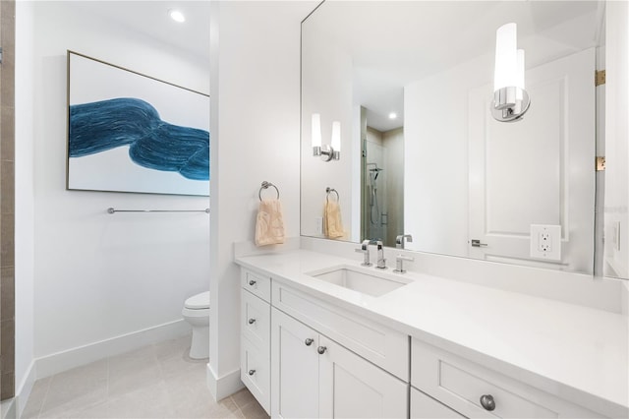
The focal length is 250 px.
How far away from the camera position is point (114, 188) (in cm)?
192

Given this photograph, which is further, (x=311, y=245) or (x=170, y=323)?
(x=170, y=323)

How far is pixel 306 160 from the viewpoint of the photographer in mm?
1872

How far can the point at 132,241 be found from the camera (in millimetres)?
2014

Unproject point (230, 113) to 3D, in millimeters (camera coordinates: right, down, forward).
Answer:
(-509, -581, 1513)

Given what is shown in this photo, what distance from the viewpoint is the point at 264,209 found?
5.25 ft

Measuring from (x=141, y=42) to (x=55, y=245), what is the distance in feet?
5.54

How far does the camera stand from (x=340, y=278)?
1381 mm

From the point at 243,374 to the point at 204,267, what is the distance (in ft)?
4.00

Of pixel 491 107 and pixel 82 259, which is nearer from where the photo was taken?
pixel 491 107

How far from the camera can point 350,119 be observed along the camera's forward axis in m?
1.64

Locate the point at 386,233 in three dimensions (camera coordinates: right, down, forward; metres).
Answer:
(0.41, 0.14, 1.41)

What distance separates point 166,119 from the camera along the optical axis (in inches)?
85.1

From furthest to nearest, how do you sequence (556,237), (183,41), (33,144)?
(183,41) → (33,144) → (556,237)

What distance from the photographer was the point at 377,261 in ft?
4.21

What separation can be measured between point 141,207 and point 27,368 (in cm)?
117

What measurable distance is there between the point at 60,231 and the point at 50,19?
144 centimetres

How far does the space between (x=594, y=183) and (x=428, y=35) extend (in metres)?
0.95

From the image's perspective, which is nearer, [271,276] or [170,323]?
[271,276]

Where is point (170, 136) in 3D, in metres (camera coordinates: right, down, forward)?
(-1.26, -0.64, 2.19)

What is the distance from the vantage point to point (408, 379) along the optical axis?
0.68 meters

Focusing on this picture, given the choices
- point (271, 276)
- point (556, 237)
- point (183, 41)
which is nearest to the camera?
point (556, 237)

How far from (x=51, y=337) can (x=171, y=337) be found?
76 cm
